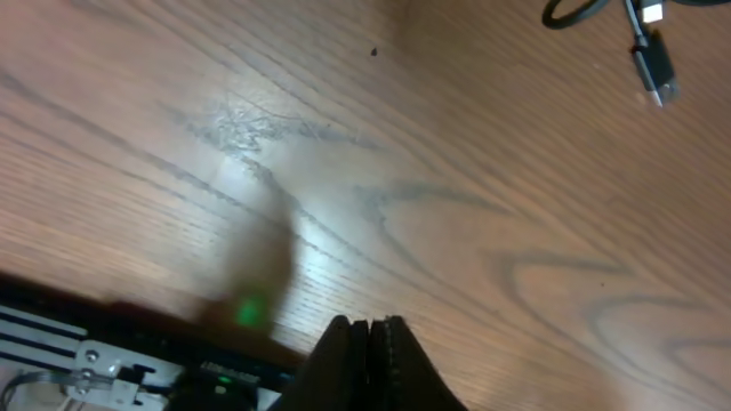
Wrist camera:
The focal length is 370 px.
Would you mind estimating how wide the black USB plug at (651, 56) is? [inches] Just the number.
0.7
Camera-to-black USB plug at (651, 56) range? [inches] Just the number.
7.9
